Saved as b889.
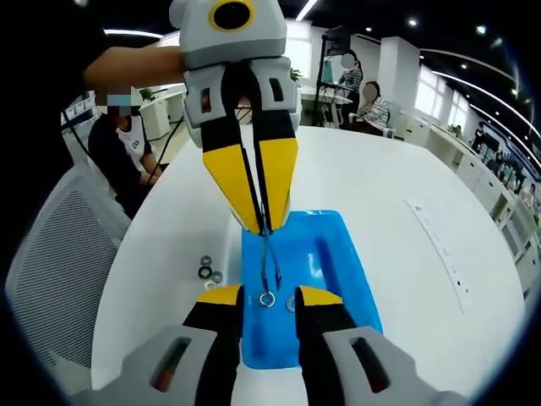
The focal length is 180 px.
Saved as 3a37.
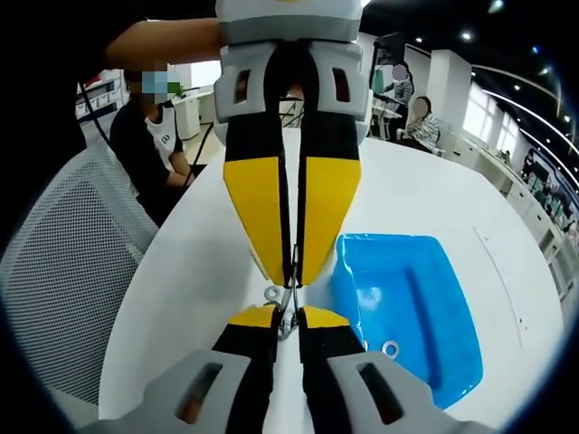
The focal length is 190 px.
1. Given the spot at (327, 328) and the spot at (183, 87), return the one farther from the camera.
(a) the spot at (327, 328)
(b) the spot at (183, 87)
(b)
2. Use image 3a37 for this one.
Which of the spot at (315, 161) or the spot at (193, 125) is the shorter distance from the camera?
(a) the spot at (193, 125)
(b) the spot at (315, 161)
(b)
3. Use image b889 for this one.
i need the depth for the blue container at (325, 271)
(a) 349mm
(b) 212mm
(b)
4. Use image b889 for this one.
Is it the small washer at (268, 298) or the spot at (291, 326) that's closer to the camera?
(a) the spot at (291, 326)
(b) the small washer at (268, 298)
(a)
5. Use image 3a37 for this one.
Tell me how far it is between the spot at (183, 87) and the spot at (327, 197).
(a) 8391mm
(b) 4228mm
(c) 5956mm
(b)
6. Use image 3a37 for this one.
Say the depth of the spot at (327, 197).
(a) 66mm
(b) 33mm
(a)
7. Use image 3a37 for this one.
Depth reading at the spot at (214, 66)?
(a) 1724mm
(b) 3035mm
(b)
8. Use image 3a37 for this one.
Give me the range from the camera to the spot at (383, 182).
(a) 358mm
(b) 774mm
(a)
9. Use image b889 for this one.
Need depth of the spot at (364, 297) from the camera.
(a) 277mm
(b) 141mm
(b)
